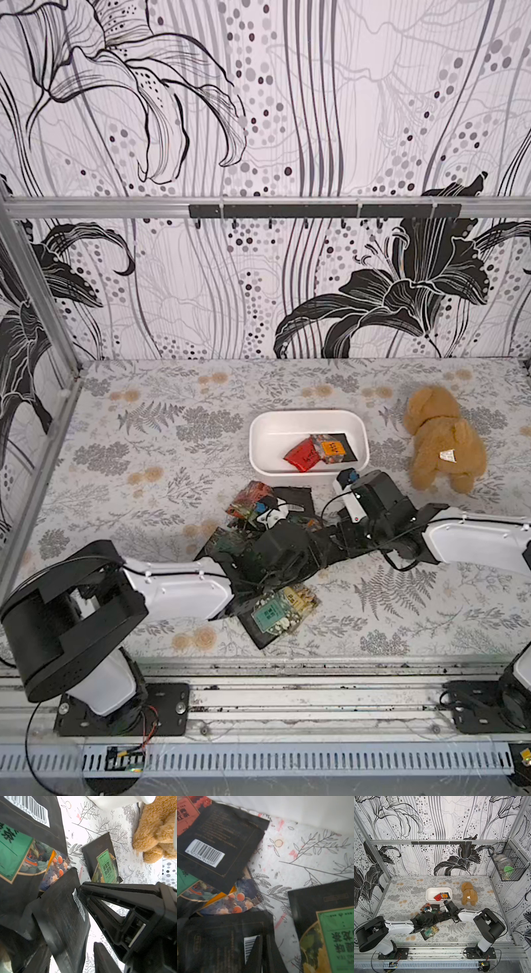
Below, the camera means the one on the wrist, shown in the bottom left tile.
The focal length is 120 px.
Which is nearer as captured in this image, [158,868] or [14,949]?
[14,949]

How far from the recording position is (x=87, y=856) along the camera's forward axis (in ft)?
0.56

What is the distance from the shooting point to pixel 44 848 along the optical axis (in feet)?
0.31

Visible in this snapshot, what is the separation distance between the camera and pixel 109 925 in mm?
144

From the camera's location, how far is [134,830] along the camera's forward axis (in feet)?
1.01

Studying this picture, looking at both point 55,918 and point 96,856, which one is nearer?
point 55,918

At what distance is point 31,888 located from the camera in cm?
8.3

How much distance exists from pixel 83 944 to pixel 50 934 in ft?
0.18

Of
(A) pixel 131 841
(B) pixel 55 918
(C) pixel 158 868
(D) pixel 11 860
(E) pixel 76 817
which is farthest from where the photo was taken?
(C) pixel 158 868

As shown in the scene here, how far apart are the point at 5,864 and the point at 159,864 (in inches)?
21.98

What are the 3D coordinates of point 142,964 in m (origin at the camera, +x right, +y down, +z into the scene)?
(0.047, 0.067, 0.124)

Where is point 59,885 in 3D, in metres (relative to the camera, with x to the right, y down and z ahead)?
(-0.028, 0.001, 0.115)

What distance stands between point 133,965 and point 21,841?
0.14 metres

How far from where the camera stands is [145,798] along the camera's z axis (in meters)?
0.14

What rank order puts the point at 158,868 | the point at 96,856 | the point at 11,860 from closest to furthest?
the point at 11,860
the point at 96,856
the point at 158,868

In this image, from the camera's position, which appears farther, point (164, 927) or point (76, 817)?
point (76, 817)

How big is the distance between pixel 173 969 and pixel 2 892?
120 mm

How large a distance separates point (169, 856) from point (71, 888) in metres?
0.31

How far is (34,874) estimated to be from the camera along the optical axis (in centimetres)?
8.6

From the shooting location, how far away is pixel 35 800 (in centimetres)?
8.8

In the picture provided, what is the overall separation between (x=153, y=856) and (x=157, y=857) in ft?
0.03

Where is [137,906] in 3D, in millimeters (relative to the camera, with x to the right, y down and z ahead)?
(43, 18, 121)

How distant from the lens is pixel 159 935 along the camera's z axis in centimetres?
11.5
